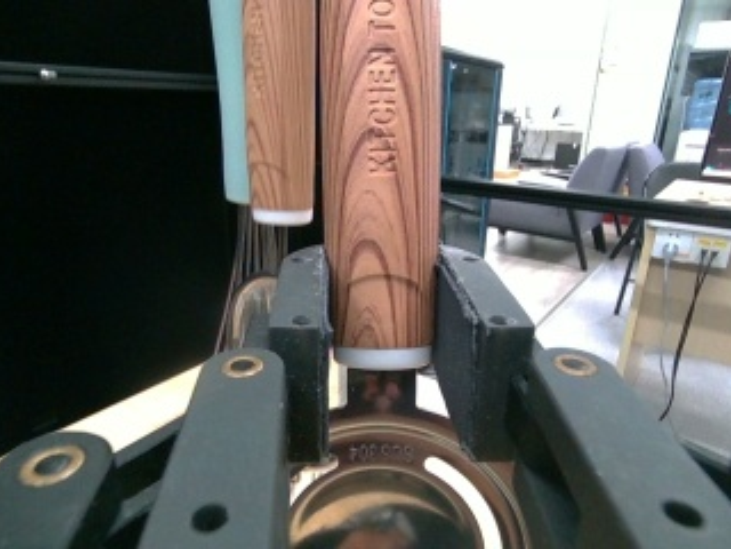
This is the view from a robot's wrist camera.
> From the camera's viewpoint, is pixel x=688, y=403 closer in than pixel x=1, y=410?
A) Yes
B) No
B)
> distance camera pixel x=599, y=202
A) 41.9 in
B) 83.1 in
A)
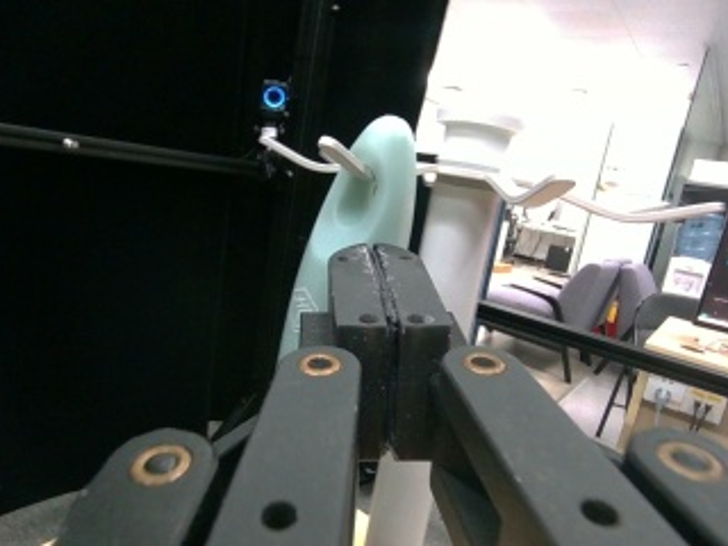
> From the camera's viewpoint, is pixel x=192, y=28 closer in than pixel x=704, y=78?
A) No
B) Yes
B)
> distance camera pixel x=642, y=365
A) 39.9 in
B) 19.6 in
A)
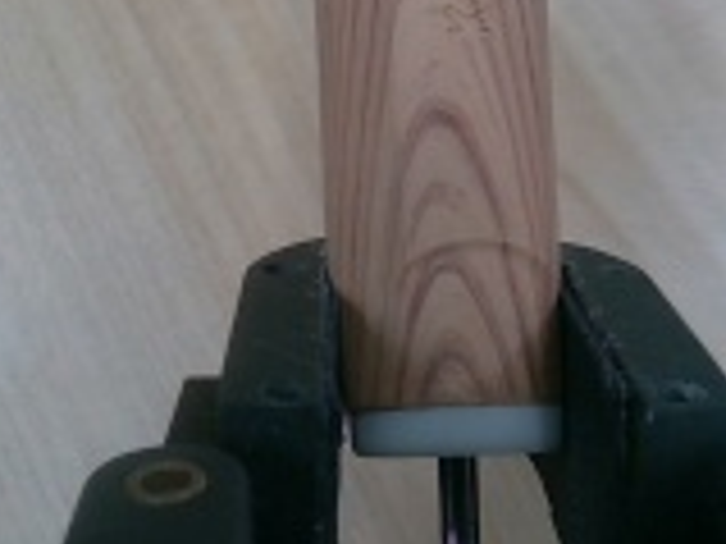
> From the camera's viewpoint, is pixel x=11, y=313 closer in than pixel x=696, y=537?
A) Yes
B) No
B)
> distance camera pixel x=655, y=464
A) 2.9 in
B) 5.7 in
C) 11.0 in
A)
